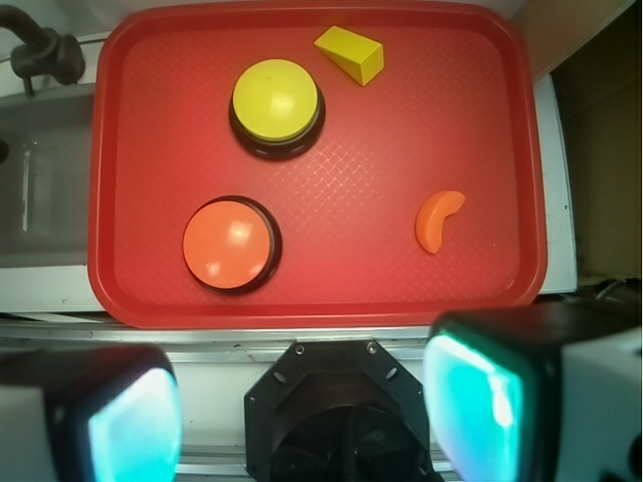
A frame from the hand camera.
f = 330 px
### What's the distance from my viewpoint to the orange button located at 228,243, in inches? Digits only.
10.5

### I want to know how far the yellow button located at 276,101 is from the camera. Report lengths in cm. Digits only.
27.1

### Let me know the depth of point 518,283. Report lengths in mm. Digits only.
293

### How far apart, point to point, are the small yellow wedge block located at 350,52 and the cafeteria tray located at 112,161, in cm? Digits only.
24.1

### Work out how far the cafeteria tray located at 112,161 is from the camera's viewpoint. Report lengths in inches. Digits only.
11.9

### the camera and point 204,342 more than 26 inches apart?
No.

